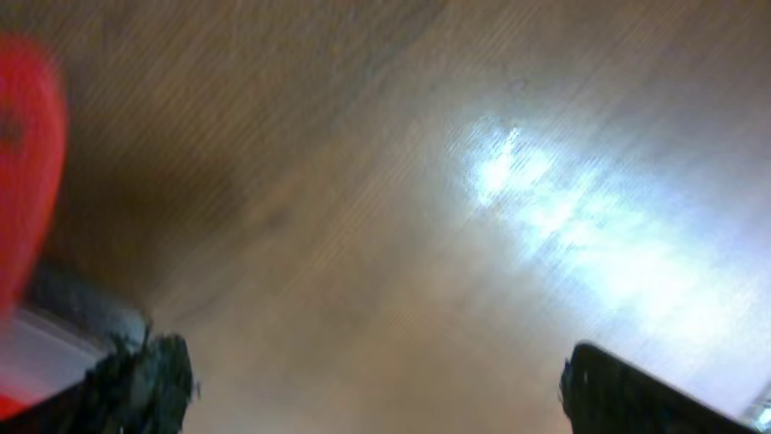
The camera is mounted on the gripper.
<question>Camera frame question: should the TCP go up or down to point at the red-orange plastic scoop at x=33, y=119?
(A) down
(B) up</question>
<answer>B</answer>
<question>What distance along the pointing axis separates the jaws from the red-orange plastic scoop?
(A) 2 cm
(B) 7 cm
(C) 3 cm</question>
<answer>B</answer>
<question>Would a move to the left bring the gripper in line with the red-orange plastic scoop?
(A) Yes
(B) No</question>
<answer>A</answer>
